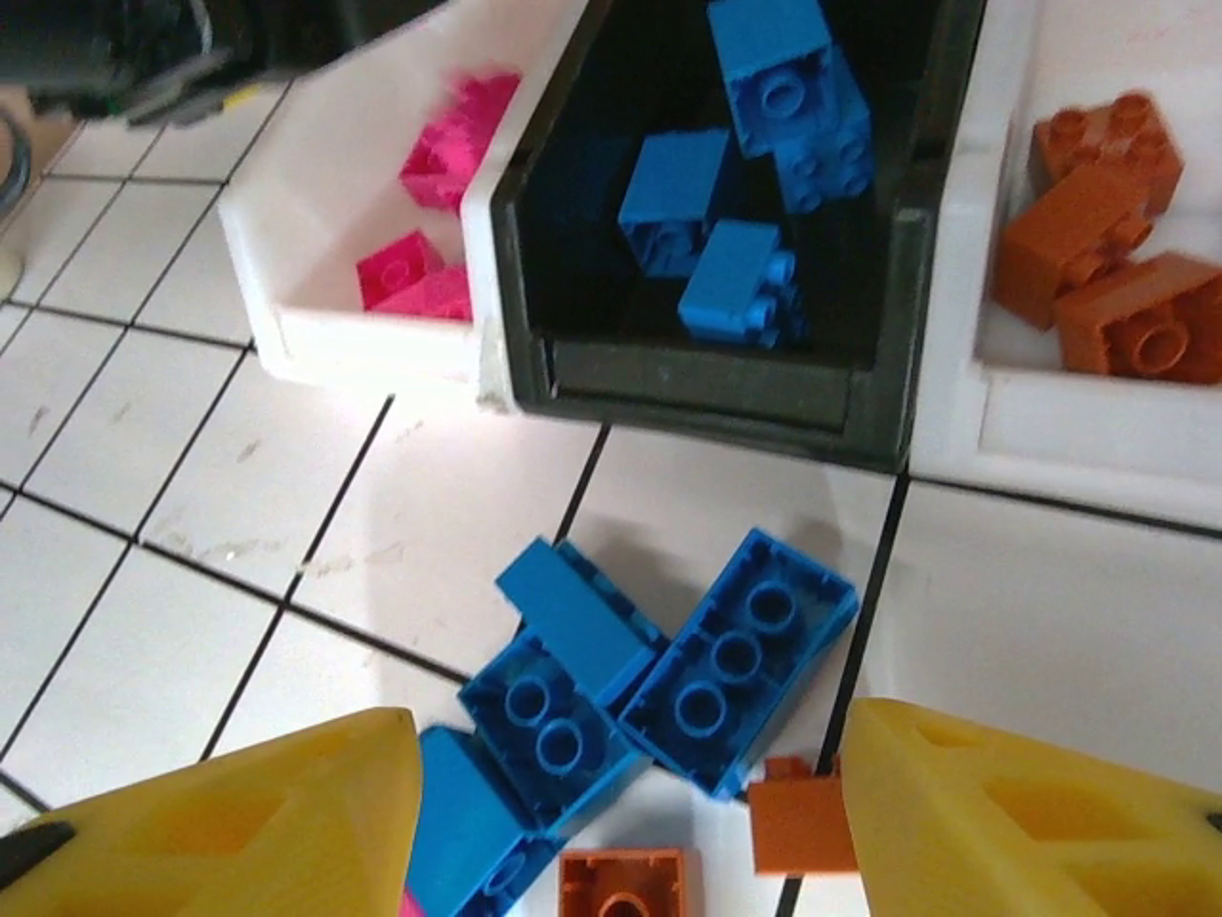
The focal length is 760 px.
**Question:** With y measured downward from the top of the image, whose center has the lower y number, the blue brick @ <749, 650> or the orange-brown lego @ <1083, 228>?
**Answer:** the orange-brown lego

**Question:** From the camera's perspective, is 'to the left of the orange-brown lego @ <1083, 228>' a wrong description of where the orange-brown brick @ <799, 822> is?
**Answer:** no

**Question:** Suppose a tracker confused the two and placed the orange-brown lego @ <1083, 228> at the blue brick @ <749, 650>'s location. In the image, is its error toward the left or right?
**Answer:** left

